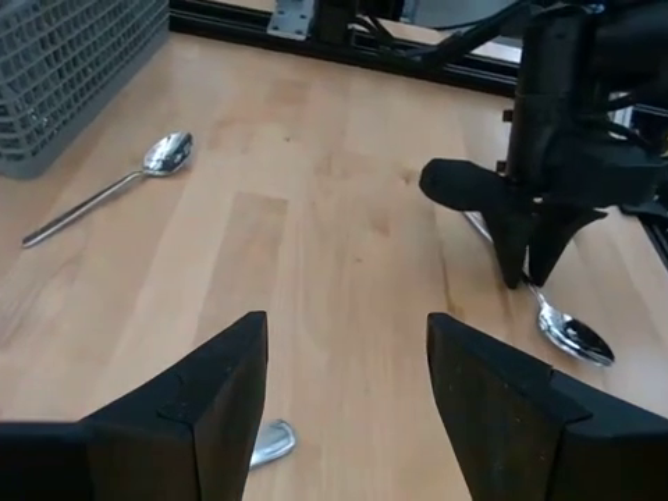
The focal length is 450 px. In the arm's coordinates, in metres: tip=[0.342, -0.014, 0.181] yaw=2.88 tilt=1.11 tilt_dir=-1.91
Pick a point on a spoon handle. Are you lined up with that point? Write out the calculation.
Spoon handle: pixel (60, 223)
Going straight down, the gripper lands: below the picture
Gap right in the picture: about -0.185 m
Gap up in the picture: about 0.202 m
Picture right, in the arm's axes = (cos(yaw), sin(yaw)) = (cos(2.88), sin(2.88)) = (-0.966, 0.259)
Picture up, in the arm's axes = (-sin(yaw), cos(yaw)) = (-0.259, -0.966)
Move = gap right * picture right + gap up * picture up = -0.185 * (-0.966, 0.259) + 0.202 * (-0.259, -0.966) = (0.126, -0.243) m
Target = tip + move = (0.342, -0.014) + (0.126, -0.243) = (0.468, -0.257) m
Distance to move = sqrt(0.126^2 + (-0.243)^2) = 0.274 m
Lined up (within 0.02 m)? 0.274 >= 0.02, so no
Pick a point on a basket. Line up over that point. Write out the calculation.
Basket: pixel (13, 75)
Going straight down, the gripper lands: below the picture
Gap right in the picture: about -0.217 m
Gap up in the picture: about 0.259 m
Picture right, in the arm's axes = (cos(yaw), sin(yaw)) = (cos(2.88), sin(2.88)) = (-0.966, 0.259)
Picture up, in the arm's axes = (-sin(yaw), cos(yaw)) = (-0.259, -0.966)
Move = gap right * picture right + gap up * picture up = -0.217 * (-0.966, 0.259) + 0.259 * (-0.259, -0.966) = (0.143, -0.306) m
Target = tip + move = (0.342, -0.014) + (0.143, -0.306) = (0.485, -0.320) m
Distance to move = sqrt(0.143^2 + (-0.306)^2) = 0.338 m
Lined up to begin with (within 0.02 m)? 0.338 >= 0.02, so no
